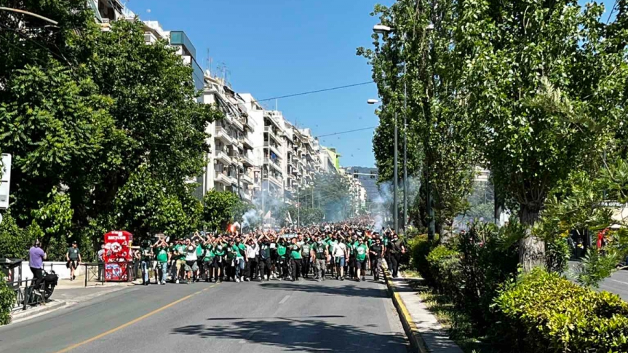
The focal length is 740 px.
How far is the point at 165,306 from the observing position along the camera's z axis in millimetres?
19151

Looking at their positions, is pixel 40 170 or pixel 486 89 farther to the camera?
pixel 40 170

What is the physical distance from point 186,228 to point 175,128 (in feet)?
23.7

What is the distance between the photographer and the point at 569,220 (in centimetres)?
611

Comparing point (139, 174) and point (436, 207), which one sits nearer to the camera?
point (436, 207)

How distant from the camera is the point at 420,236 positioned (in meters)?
32.9

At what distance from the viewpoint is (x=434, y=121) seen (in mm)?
23994

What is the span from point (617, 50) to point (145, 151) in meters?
28.4

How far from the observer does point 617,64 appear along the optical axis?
11.0 metres

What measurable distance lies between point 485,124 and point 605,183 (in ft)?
19.3

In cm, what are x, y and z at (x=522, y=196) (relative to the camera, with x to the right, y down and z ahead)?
(322, 30, 1145)

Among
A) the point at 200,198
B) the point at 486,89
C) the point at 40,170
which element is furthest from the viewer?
the point at 200,198

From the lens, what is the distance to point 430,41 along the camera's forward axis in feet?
83.0

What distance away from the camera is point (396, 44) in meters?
28.4

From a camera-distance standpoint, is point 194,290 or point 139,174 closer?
point 194,290

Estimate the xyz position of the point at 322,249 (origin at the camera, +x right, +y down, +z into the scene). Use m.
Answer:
(0.32, 2.87, 29.26)

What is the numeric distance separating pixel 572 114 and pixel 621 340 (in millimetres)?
2135

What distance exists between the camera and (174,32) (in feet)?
250

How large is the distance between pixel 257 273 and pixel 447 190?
32.7 feet

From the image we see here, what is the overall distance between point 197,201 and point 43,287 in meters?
25.9

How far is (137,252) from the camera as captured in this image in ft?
102

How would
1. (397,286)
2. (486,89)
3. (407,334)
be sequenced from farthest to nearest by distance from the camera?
(397,286) > (407,334) > (486,89)

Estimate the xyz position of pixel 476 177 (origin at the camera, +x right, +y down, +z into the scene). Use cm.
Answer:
(569, 3, 2600)
